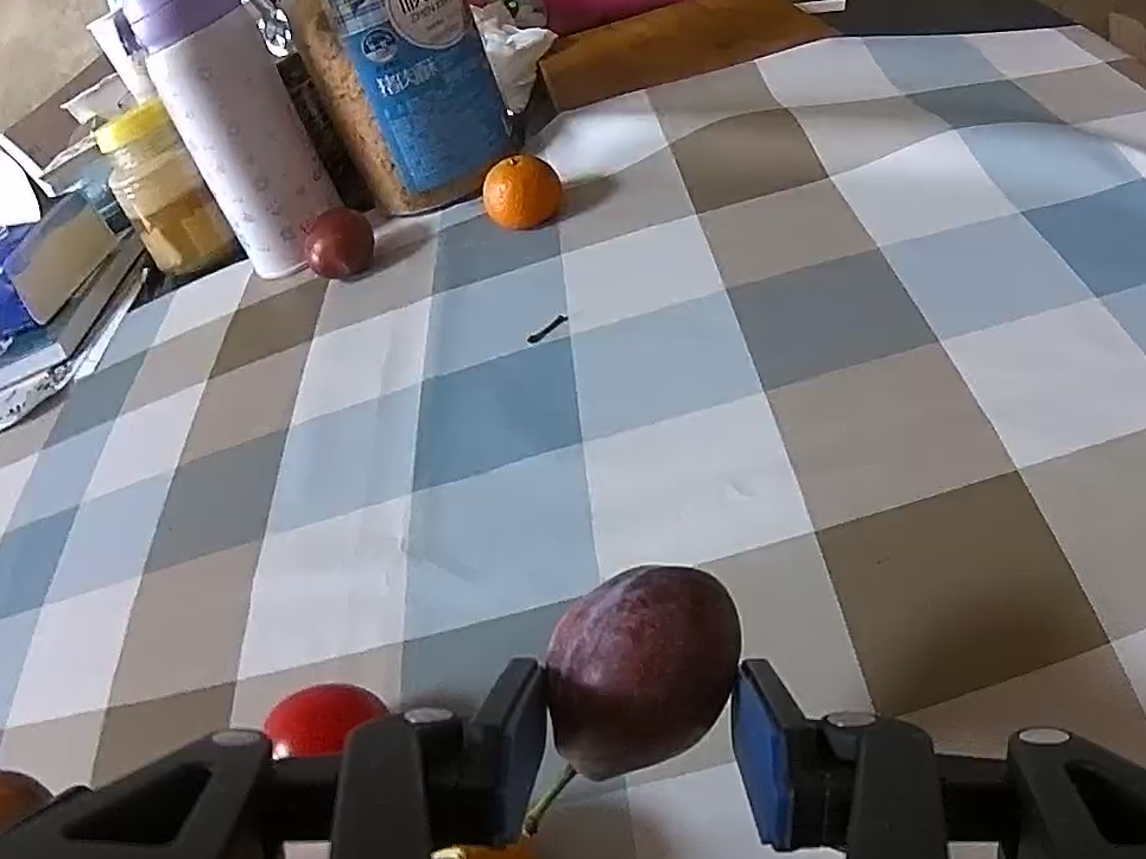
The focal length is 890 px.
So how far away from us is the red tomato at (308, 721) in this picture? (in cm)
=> 21.1
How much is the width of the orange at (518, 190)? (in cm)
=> 3.8
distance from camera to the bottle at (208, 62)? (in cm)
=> 37.6
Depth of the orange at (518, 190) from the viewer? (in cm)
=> 40.0
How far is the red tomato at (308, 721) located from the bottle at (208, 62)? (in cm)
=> 34.2
